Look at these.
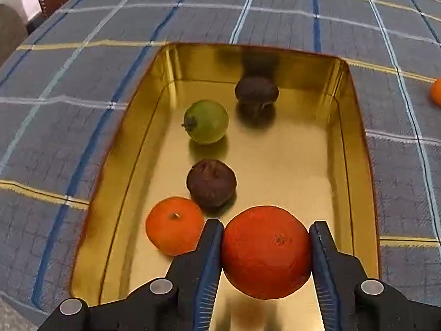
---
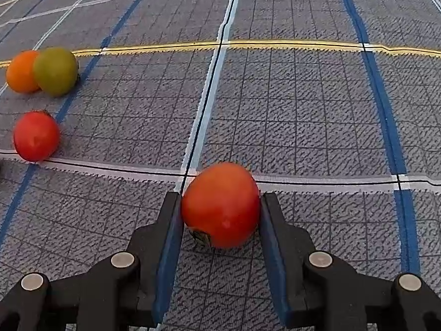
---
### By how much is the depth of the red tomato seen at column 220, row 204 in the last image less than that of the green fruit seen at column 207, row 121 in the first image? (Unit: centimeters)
13.5 centimeters.

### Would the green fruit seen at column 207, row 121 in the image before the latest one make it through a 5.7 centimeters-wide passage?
Yes.

